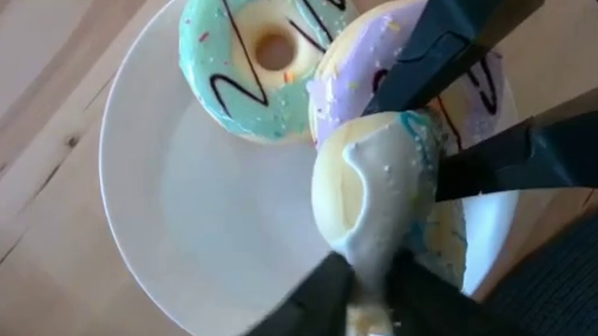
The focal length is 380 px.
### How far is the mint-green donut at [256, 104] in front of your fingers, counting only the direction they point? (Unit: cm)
6.2

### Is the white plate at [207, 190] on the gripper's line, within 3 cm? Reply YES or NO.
NO

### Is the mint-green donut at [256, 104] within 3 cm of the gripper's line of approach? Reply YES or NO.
NO

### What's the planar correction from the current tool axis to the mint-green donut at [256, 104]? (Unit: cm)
left 4.4; up 4.1

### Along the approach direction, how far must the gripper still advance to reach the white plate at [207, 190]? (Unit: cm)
8.4

